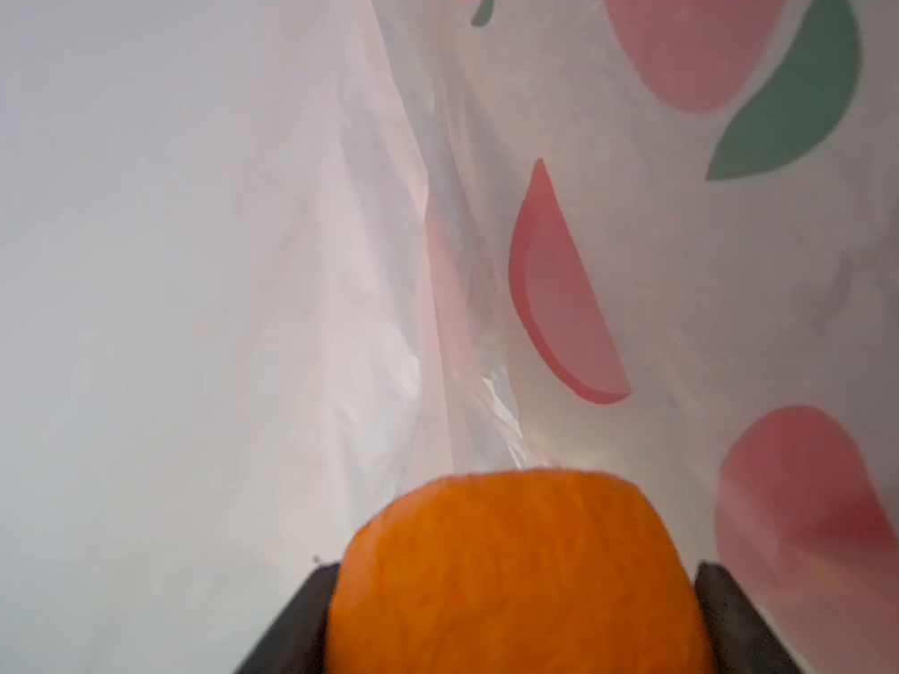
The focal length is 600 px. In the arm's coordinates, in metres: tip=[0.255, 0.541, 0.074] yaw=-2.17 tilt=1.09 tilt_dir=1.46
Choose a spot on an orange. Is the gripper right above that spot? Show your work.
Orange: at (523, 647)
Spot straight below the gripper: (770, 413)
Offset right in the image ≈ 0.008 m, after correcting for the viewing angle (in raw pixels, the point is left of the landing spot)
Offset up in the image ≈ 0.021 m, after correcting for the viewing angle (in raw pixels, the point is below the landing spot)
Image right, in the arm's axes = (cos(yaw), sin(yaw)) = (cos(-2.17), sin(-2.17)) = (-0.564, -0.826)
Image up, in the arm's axes = (-sin(yaw), cos(yaw)) = (0.826, -0.564)
Move = offset right · image right + offset up · image up = 0.008 · (-0.564, -0.826) + 0.021 · (0.826, -0.564) = (0.013, -0.018) m
Goal = tip + move = (0.255, 0.541) + (0.013, -0.018) = (0.268, 0.523) m
Length of the move = √(0.013² + (-0.018)²) = 0.022 m
Lined up (within 0.02 m)? 0.022 ≥ 0.02, so no
